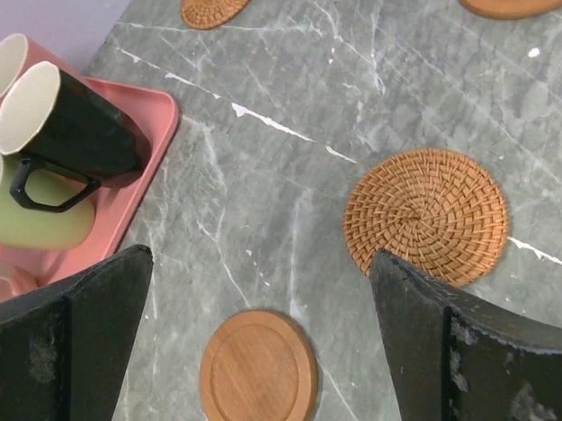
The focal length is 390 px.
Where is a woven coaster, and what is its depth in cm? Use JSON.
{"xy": [427, 210], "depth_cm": 24.5}
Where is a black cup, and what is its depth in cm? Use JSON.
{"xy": [69, 133], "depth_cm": 30.8}
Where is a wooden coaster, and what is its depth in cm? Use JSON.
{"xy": [257, 384], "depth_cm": 26.0}
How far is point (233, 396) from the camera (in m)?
0.265
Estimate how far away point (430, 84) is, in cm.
27.7
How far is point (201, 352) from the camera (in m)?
0.296
